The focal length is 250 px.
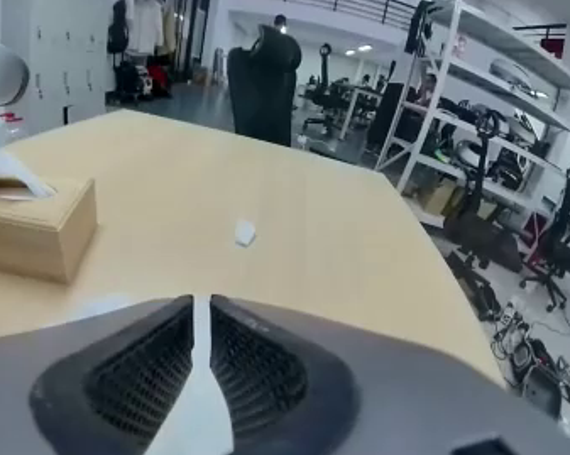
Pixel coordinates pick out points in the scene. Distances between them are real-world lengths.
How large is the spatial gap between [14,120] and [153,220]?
177.5 centimetres

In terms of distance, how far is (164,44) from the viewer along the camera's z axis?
8.035 feet

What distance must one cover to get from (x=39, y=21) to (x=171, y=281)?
1996mm

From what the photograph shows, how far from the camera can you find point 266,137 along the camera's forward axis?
3.538 ft

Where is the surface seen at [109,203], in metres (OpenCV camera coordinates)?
(-0.277, -0.029, 0.343)

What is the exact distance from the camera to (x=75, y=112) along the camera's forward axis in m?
1.483

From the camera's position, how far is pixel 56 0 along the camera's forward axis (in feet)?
2.669

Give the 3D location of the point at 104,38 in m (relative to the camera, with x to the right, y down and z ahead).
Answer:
(-1.484, -1.636, 1.433)

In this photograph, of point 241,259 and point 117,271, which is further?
point 241,259

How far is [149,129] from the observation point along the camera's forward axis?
0.662m

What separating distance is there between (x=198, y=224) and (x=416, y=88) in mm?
2625

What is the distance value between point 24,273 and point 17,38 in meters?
1.986

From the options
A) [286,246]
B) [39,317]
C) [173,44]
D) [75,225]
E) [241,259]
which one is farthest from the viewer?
[173,44]

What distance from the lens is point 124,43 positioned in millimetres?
1830

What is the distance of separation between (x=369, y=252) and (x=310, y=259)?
13.1cm

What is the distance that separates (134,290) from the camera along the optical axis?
0.839 ft

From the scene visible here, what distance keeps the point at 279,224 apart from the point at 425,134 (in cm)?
187.9

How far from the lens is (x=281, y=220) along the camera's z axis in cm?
47.6

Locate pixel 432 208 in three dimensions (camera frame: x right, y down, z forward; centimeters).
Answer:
(130.5, -12.1, 228.5)

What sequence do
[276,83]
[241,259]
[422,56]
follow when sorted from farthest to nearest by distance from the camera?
[422,56]
[276,83]
[241,259]

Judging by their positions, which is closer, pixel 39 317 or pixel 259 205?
pixel 39 317

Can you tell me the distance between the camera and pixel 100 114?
182.3 cm

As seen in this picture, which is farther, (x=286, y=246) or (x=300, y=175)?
(x=300, y=175)
